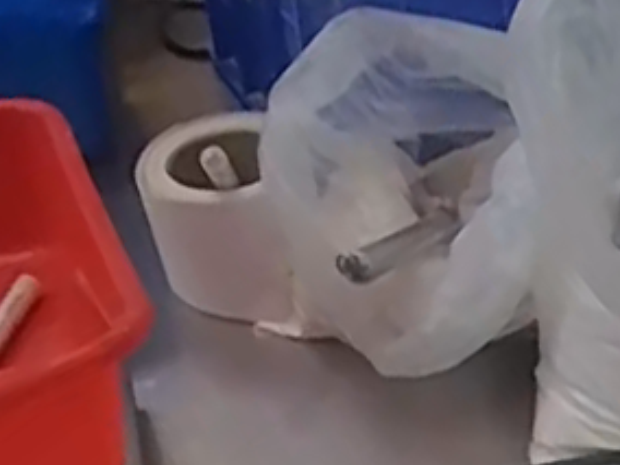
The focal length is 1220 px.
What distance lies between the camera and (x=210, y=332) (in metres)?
0.815

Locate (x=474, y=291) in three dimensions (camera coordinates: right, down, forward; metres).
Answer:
(0.090, 0.032, 0.660)

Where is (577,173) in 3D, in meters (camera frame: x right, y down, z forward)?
(0.136, -0.030, 0.615)

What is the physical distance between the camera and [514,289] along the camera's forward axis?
65.3cm

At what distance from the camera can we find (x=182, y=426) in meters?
0.745

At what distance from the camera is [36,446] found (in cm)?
52.5

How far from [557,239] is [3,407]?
11.76 inches

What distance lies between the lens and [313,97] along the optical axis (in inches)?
29.52

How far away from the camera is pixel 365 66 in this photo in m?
0.743

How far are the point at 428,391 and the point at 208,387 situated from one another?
15.0 centimetres

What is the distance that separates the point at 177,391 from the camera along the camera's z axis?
778 mm

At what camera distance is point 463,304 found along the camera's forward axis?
0.662m

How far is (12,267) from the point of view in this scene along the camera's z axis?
29.93 inches

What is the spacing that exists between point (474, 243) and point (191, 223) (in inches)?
8.41

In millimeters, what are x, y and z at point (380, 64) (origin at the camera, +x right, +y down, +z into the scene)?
(43, -101, 744)
